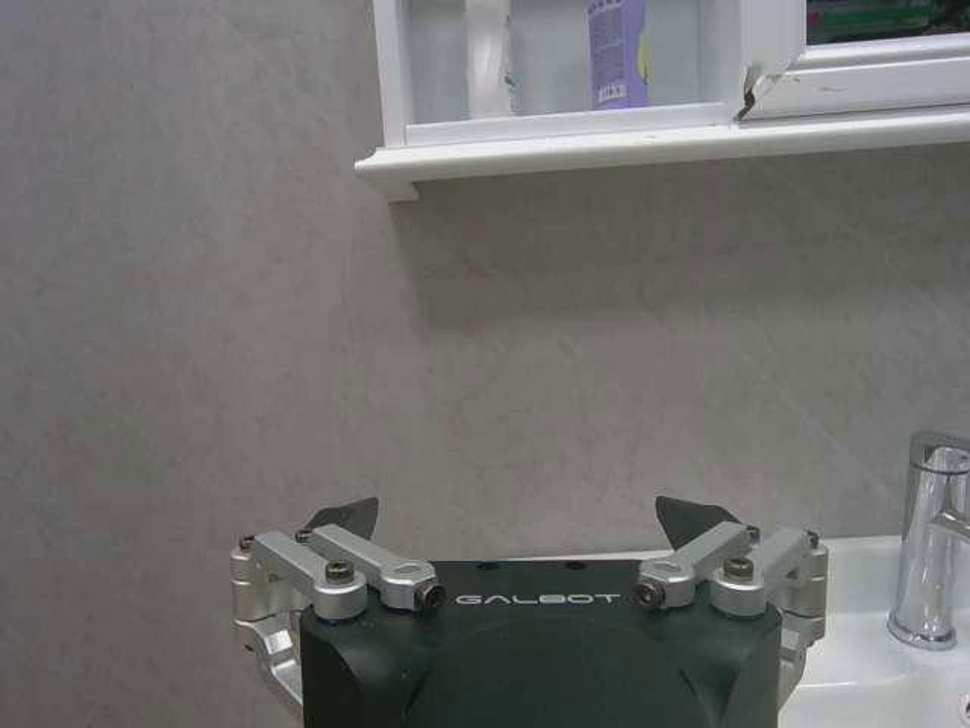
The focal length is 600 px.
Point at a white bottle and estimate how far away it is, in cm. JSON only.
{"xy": [487, 23], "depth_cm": 47.5}
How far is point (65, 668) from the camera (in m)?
0.632
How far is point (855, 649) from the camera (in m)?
0.522
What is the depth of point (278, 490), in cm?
60.2
